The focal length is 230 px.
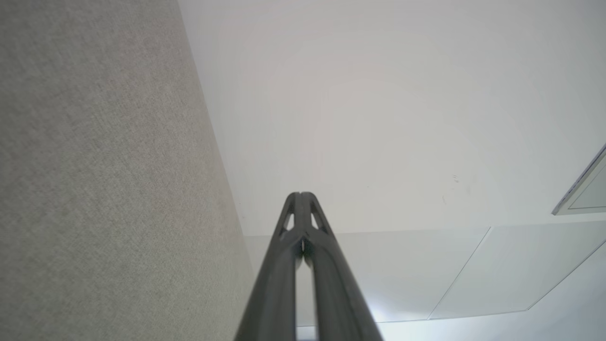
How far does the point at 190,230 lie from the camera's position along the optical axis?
252 millimetres

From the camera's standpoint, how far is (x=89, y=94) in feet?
0.466

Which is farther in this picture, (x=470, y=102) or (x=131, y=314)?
(x=470, y=102)

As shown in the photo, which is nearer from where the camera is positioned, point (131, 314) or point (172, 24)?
point (131, 314)

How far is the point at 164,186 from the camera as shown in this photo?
214 mm

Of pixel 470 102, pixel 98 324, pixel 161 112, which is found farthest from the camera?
pixel 470 102

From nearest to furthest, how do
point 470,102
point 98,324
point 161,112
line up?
point 98,324, point 161,112, point 470,102

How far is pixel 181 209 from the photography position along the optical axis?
0.783ft

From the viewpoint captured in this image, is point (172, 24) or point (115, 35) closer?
point (115, 35)

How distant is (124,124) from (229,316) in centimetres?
33.1

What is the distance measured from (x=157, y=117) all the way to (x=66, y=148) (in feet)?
0.287

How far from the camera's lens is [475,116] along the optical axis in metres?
0.492

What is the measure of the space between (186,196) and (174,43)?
0.165 meters

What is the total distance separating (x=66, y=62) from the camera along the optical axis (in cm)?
12.8

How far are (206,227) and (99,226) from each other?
0.156 metres

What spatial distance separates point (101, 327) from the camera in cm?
14.4

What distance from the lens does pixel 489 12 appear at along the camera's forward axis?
1.303ft

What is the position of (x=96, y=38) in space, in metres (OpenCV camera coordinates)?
(-0.135, -0.083, 0.148)

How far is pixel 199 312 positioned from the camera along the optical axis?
265 mm

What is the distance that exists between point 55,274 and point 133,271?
0.058m

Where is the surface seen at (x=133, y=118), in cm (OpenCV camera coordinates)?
(-13.0, -3.4, 17.9)

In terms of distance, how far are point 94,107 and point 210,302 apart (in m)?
0.265

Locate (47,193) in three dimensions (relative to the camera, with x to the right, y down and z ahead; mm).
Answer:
(-134, 17, 117)
